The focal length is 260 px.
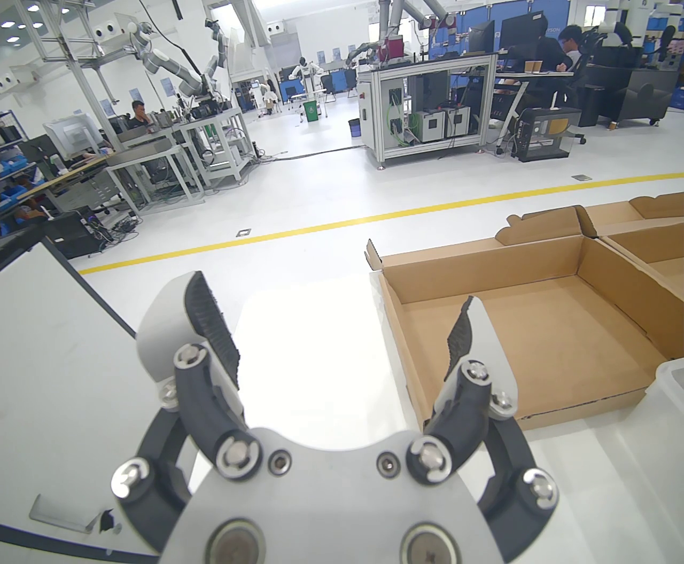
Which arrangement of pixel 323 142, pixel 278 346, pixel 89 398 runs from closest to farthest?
pixel 278 346, pixel 89 398, pixel 323 142

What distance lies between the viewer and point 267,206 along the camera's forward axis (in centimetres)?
266.2

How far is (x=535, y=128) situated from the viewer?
242.2cm

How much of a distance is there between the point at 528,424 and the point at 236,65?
22.047ft

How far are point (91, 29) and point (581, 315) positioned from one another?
540.9cm

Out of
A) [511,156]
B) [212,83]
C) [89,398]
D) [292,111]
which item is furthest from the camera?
[292,111]

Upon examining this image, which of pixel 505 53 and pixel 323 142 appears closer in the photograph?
pixel 505 53

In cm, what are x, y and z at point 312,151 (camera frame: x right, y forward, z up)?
(-31.4, 390.6, 207.5)

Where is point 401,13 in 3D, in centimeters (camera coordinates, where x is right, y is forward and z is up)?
(69.0, 239.1, 275.7)

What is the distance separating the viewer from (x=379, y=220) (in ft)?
6.691

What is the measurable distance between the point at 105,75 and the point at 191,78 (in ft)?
7.675

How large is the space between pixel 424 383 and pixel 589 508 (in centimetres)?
17.4

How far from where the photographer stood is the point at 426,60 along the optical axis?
103.62 inches

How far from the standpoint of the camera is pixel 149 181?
140.59 inches

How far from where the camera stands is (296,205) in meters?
2.550

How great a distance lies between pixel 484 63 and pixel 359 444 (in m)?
3.473

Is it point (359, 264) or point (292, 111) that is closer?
point (359, 264)

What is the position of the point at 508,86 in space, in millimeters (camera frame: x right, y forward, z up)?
(1854, 2524, 2102)

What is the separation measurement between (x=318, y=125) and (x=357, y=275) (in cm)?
546.2

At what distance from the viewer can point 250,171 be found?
3.742 m

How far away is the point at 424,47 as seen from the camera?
9.533 feet

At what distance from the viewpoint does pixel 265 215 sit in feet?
8.250

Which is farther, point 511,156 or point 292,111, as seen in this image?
point 292,111
